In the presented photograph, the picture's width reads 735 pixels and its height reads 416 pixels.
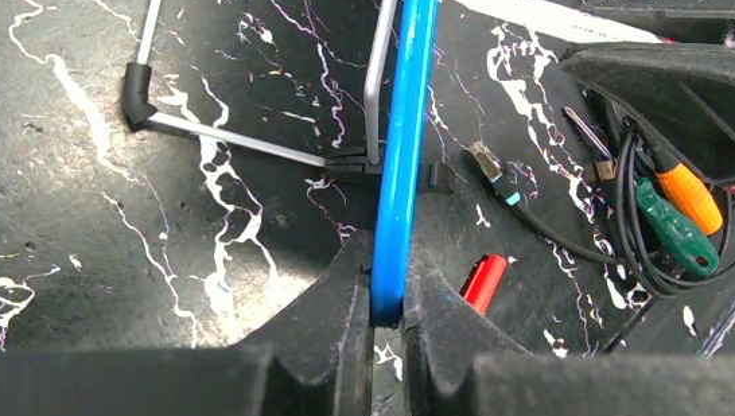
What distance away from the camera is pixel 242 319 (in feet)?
0.945

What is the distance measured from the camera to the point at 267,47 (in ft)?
0.975

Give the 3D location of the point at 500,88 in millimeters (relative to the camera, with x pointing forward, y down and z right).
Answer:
(363, -76, 85)

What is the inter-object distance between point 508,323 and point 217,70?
0.737 ft

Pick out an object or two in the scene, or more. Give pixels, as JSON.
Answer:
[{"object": "wire stand", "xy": [242, 140]}]

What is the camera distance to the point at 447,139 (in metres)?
0.344

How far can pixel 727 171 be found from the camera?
0.686 feet

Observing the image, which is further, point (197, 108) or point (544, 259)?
point (544, 259)

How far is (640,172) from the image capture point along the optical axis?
40.2 centimetres

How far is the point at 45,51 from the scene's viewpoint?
0.254m

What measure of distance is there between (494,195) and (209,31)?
0.624 ft

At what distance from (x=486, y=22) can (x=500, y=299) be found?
174 millimetres

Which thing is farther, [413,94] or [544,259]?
[544,259]

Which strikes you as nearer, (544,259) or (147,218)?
(147,218)

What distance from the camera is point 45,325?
0.825 feet

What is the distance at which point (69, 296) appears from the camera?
10.07 inches

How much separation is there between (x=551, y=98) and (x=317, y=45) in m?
0.168

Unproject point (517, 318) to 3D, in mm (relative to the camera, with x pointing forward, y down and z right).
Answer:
(363, 68, 94)
